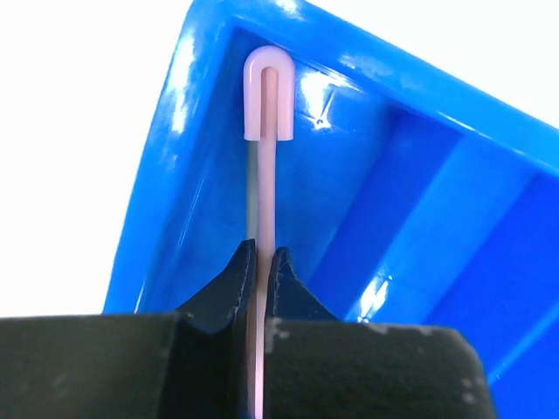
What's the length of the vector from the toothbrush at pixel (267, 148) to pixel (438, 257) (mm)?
141
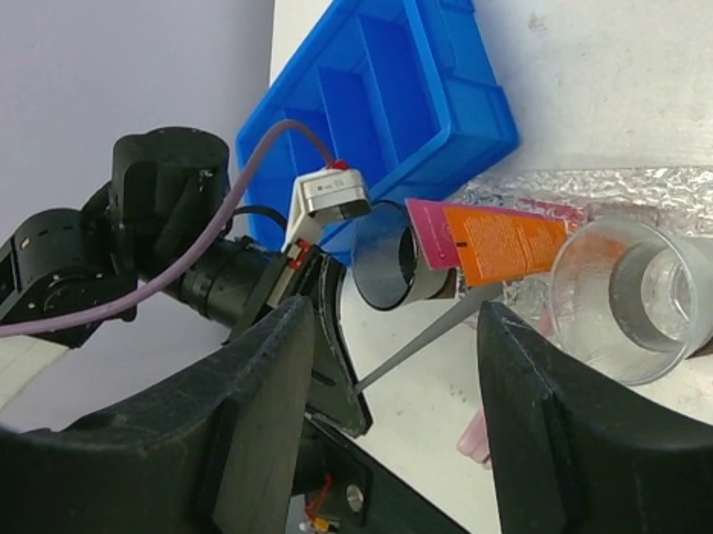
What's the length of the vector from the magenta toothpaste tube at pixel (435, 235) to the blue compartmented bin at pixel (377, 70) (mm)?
248
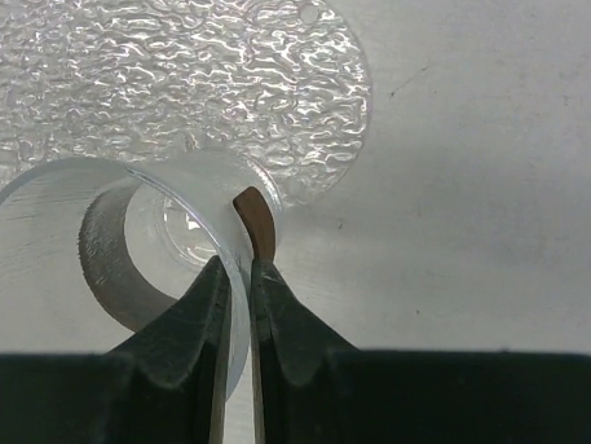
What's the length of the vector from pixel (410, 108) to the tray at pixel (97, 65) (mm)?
161
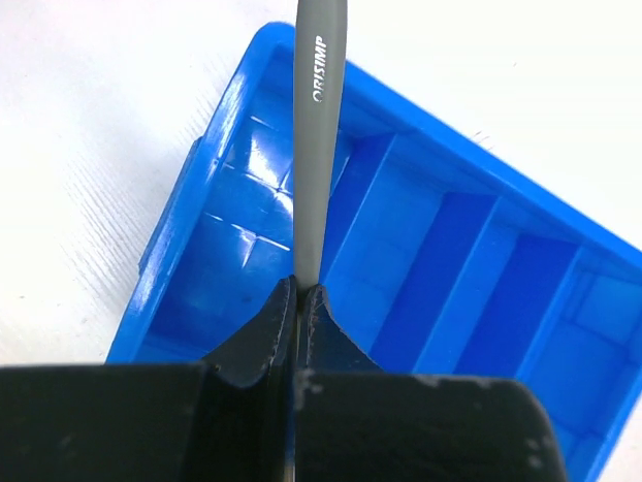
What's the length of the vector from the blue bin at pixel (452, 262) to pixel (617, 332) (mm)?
158
